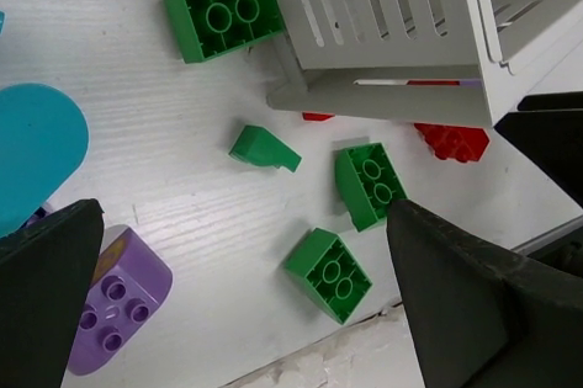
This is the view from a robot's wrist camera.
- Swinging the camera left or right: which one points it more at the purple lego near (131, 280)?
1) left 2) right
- 1) left
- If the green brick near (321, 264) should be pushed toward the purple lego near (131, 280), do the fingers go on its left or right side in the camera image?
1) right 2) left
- 1) right
